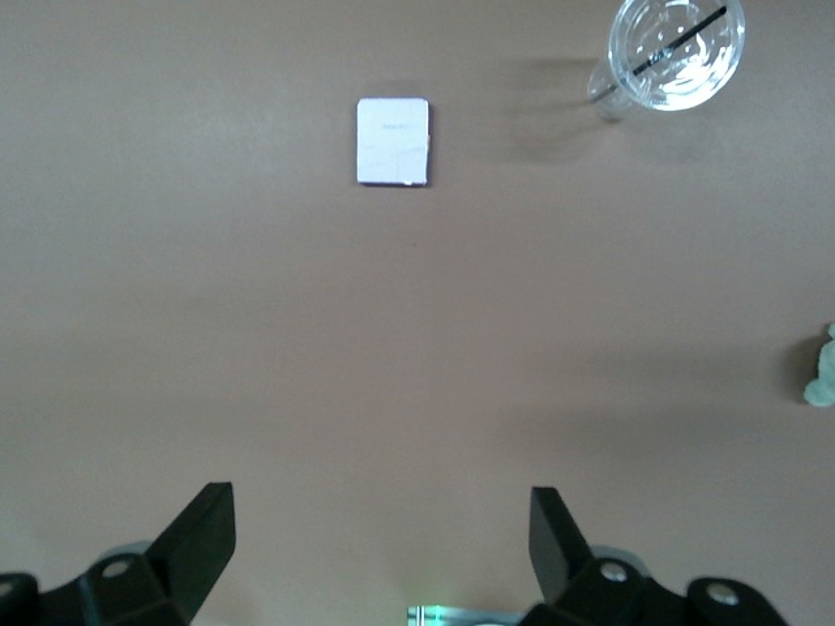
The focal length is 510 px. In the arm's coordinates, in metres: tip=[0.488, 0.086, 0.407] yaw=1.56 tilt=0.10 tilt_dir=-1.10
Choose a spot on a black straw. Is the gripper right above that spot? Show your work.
Black straw: pixel (671, 46)
Going straight down, the gripper lands at: (438, 309)
Offset right in the image ~ 0.181 m
Offset up in the image ~ 0.220 m
Image right, in the arm's axes = (cos(yaw), sin(yaw)) = (cos(1.56), sin(1.56)) = (0.011, 1.000)
Image up, in the arm's axes = (-sin(yaw), cos(yaw)) = (-1.000, 0.011)
Move = offset right * image right + offset up * image up = 0.181 * (0.011, 1.000) + 0.220 * (-1.000, 0.011) = (-0.218, 0.183) m
New position = tip + move = (0.488, 0.086) + (-0.218, 0.183) = (0.270, 0.269) m
Length of the move = sqrt((-0.218)**2 + 0.183**2) = 0.285 m
Lined up (within 0.02 m)? 0.285 >= 0.02, so no
